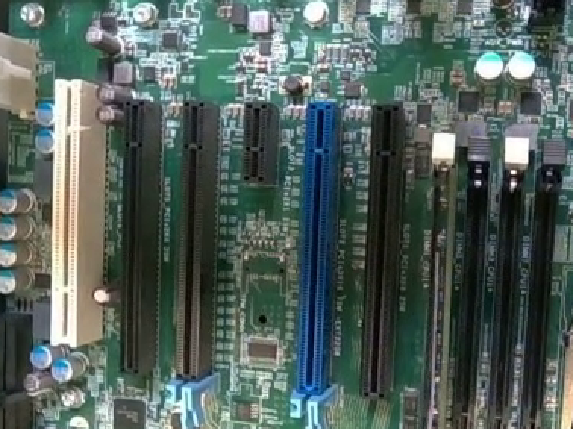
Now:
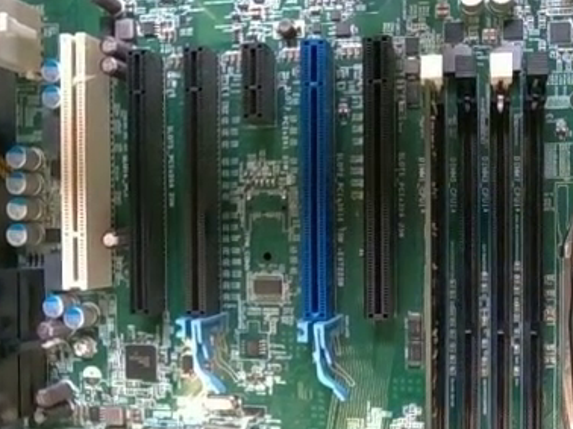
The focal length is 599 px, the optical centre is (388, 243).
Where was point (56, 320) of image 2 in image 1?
[44, 372]
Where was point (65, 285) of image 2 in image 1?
[54, 340]
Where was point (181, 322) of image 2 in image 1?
[171, 387]
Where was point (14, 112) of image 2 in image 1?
[5, 151]
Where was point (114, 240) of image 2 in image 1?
[105, 296]
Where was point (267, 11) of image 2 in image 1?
[273, 64]
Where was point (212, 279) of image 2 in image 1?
[205, 343]
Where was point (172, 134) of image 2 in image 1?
[169, 186]
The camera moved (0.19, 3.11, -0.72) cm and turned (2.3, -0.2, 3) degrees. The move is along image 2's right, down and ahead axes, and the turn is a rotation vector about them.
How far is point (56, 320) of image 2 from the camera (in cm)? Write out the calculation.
Match in image 1: (44, 372)
Lens distortion: small
Without the rotation = (44, 372) rotated by (-2.3, 0.2, -3) degrees = (51, 415)
Disparity in y = 415 - 320 = 95 px
Pixels from centre = 415 - 243 = 172 px
Depth = (focal length × move down - pixels from centre × move ahead) / disparity = (599 × 3.11 - 172 × (-0.72)) / 95 = (1862.89 - (-123.84)) / 95 = 1986.73 / 95 = 20.9 cm
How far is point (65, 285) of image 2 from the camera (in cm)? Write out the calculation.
Match in image 1: (54, 340)
Lens distortion: small
Without the rotation = (54, 340) rotated by (-2.3, 0.2, -3) degrees = (60, 382)
Disparity in y = 382 - 285 = 97 px
Pixels from centre = 382 - 243 = 139 px
Depth = (focal length × move down - pixels from centre × move ahead) / disparity = (599 × 3.11 - 139 × (-0.72)) / 97 = (1862.89 - (-100.08)) / 97 = 1962.97 / 97 = 20.2 cm
